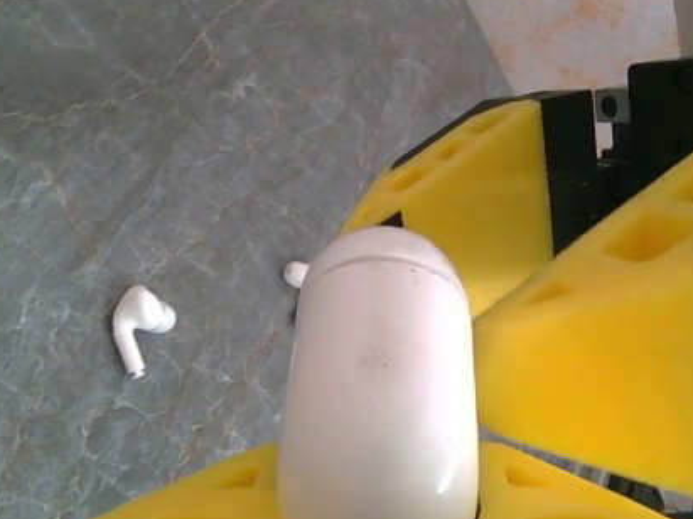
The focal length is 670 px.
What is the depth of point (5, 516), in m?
0.199
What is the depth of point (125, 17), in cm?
30.0
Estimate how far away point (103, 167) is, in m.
0.265
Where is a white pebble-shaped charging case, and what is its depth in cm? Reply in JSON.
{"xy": [381, 403], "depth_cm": 6.2}
